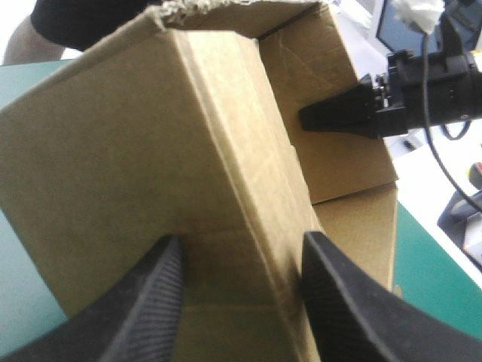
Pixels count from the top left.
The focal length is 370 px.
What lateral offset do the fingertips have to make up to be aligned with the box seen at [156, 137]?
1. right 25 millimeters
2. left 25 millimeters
2
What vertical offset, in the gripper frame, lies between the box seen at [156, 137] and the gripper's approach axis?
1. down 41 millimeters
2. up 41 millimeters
2
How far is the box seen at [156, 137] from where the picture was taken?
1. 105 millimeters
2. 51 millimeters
1
